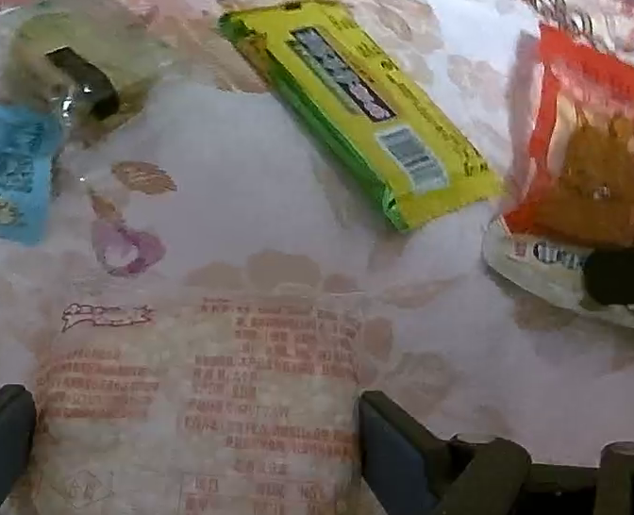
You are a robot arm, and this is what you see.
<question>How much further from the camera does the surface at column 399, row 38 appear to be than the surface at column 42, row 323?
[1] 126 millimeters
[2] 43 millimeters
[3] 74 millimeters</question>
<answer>1</answer>
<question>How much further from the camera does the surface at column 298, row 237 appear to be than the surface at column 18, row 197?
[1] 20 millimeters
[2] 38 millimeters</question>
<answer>2</answer>
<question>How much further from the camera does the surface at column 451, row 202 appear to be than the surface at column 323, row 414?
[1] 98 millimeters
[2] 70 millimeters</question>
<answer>1</answer>
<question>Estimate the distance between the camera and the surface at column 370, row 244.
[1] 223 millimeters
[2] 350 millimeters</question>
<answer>1</answer>
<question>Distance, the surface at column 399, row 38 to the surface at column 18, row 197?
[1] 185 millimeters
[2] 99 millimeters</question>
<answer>1</answer>
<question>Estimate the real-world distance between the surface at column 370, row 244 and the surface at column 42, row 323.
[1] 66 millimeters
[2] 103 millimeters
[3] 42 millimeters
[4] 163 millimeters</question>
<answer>2</answer>
